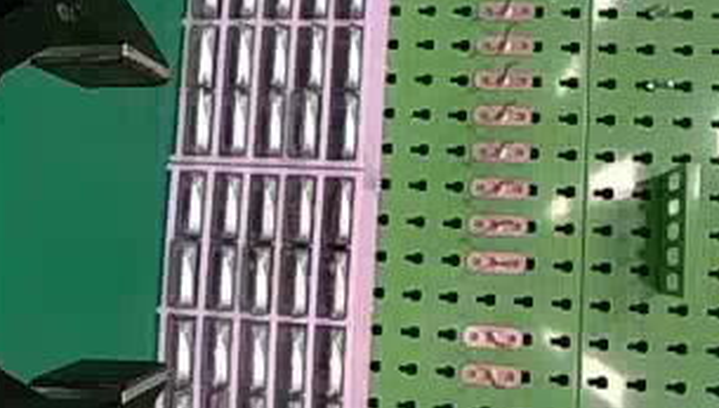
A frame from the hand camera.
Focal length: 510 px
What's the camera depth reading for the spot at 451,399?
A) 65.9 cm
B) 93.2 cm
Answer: A
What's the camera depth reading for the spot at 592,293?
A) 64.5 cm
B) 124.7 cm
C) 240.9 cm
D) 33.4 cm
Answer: A
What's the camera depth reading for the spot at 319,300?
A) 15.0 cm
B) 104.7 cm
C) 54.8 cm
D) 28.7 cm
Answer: C
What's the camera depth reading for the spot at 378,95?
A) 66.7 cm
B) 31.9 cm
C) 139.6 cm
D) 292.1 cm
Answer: A
